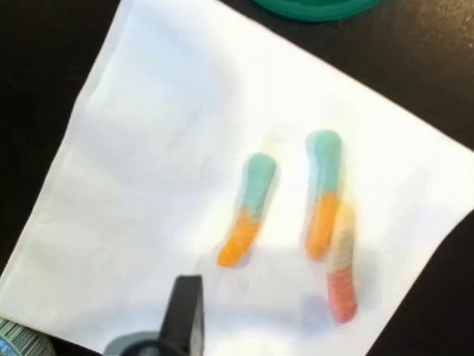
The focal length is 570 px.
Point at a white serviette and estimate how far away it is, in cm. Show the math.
Position in the image: (124, 199)
Edges: (65, 135), (410, 287)
Size in pixels = sqrt((410 - 65)^2 + (287 - 135)^2) = 377 px
True size: about 16.7 cm
Distance = focal length * true size / size in pixels = 570 * 16.7 / 377 = 25.2 cm
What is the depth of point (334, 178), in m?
0.245
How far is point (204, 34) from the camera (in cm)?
23.2
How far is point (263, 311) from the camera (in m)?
0.266
